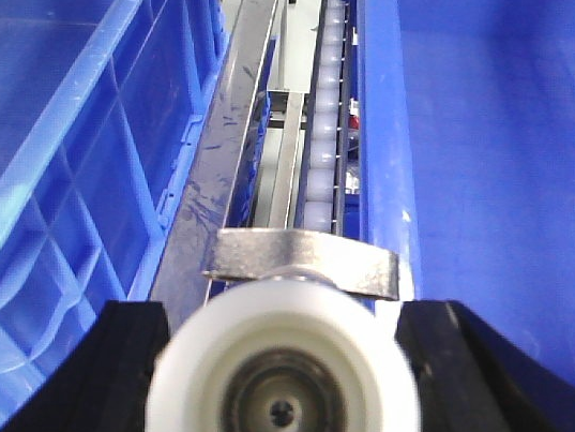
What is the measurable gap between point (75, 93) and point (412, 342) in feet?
0.639

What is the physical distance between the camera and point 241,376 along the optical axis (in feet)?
0.287

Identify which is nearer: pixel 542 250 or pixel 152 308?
pixel 152 308

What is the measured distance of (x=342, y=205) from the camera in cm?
45.5

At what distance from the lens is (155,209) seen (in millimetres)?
352

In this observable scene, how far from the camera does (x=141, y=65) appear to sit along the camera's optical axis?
0.311m

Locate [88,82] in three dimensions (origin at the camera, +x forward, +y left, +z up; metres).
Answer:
(0.239, 0.091, 0.061)

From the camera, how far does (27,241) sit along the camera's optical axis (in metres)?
0.202

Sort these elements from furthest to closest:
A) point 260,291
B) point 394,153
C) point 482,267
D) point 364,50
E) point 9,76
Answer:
point 9,76 > point 482,267 > point 364,50 > point 394,153 > point 260,291

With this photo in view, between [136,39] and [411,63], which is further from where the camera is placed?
[411,63]

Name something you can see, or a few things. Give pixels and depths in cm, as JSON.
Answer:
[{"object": "white-ended valve", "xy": [282, 374], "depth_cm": 9.0}]

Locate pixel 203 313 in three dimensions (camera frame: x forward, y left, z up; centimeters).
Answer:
(8.9, 1.4, -1.6)

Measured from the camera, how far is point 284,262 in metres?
0.116

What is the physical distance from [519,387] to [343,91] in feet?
1.631

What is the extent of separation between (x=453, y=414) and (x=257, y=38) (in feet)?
1.687

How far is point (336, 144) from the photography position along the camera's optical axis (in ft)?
1.628

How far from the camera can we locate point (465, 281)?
36.4 centimetres

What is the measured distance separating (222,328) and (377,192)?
117 mm
